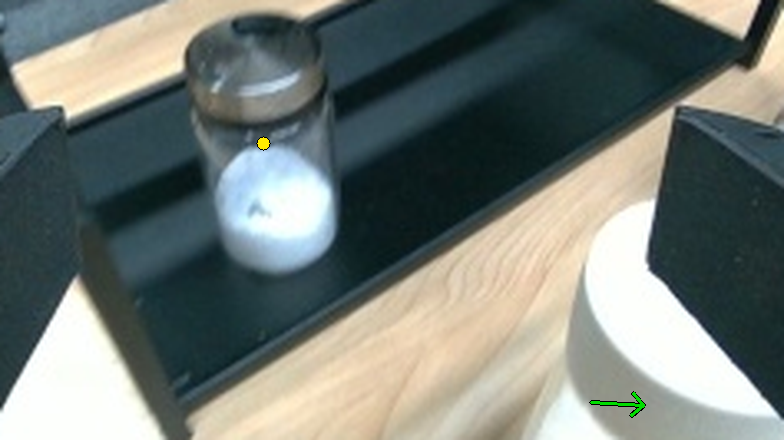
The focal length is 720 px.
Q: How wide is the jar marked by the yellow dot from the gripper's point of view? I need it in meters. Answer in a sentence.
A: My estimate is 0.053 m.
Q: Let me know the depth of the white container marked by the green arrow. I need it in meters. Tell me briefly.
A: 0.156 m or so.
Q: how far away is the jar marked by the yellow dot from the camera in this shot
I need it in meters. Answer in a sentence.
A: The depth is 0.273 m.
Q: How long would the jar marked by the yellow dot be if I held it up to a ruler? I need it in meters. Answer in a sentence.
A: It's 0.112 m long.
